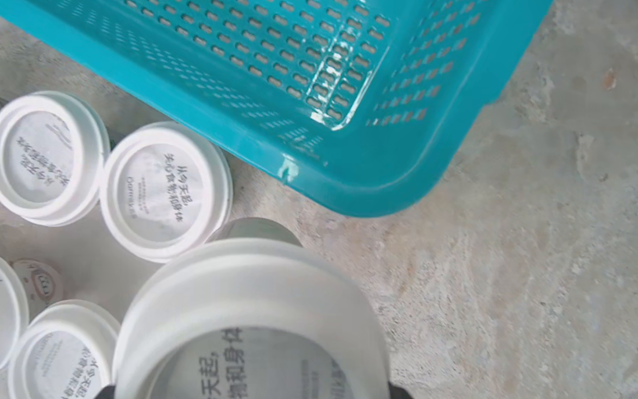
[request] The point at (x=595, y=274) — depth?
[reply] 26.9 centimetres.
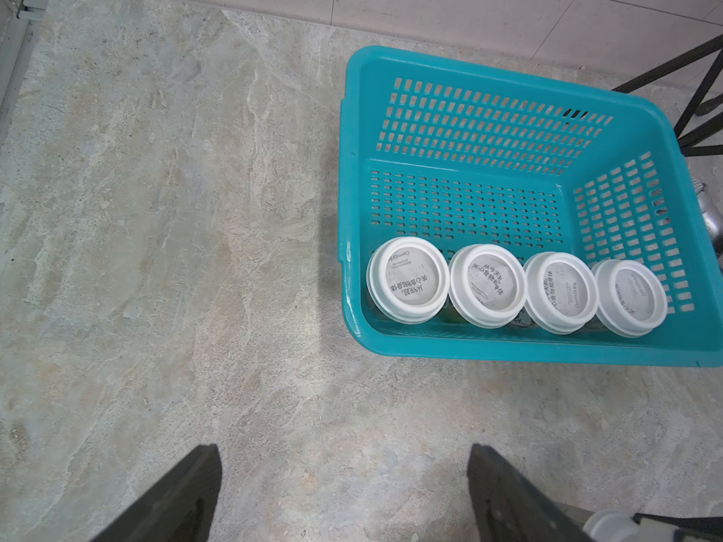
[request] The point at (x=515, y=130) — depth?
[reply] 35.2 centimetres.
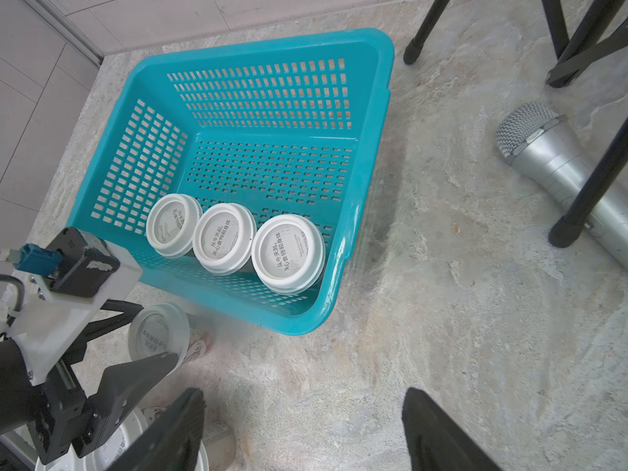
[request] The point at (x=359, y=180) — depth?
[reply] 21.5 centimetres.
